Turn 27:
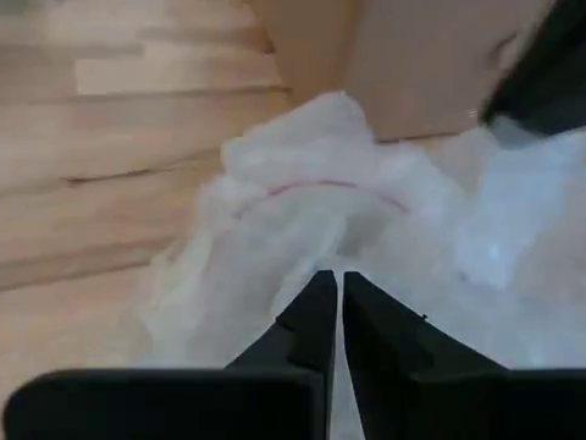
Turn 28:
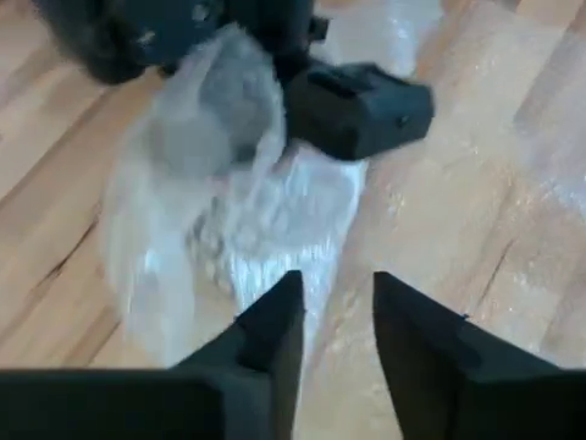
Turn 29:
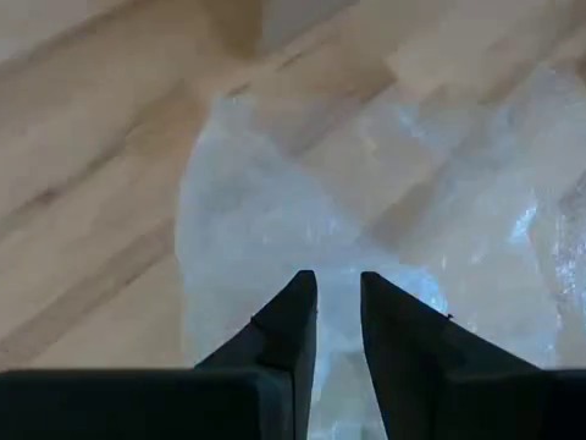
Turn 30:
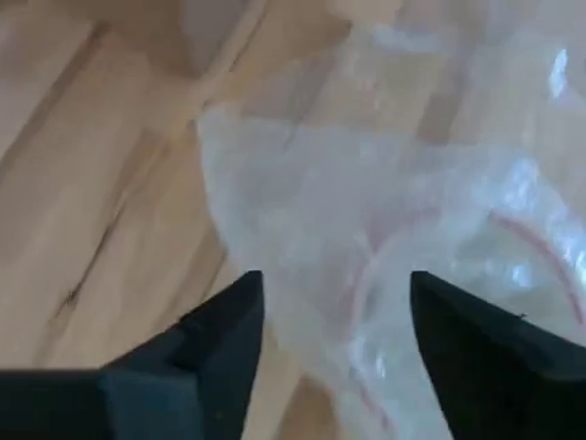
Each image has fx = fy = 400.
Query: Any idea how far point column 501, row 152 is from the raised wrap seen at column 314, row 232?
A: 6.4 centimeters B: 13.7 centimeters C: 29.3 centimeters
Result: B
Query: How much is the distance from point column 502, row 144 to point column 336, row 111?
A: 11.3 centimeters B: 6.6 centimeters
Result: A
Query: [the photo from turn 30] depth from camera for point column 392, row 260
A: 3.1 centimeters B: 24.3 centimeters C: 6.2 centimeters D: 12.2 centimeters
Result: B
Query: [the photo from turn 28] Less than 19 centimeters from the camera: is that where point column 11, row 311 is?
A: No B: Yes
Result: A
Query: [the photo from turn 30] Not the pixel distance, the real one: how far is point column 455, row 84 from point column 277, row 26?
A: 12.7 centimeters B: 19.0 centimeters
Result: A
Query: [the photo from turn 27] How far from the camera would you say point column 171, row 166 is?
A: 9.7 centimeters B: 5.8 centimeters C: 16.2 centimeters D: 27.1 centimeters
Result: D
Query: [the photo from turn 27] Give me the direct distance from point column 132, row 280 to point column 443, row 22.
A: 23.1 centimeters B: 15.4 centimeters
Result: A
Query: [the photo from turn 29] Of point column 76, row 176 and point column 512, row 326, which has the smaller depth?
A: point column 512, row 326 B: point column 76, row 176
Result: B
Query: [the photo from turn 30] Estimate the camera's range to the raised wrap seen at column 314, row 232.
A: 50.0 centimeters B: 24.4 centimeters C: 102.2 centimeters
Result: B
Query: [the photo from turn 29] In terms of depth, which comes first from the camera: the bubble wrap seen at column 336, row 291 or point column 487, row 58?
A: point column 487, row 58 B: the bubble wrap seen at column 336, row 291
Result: B
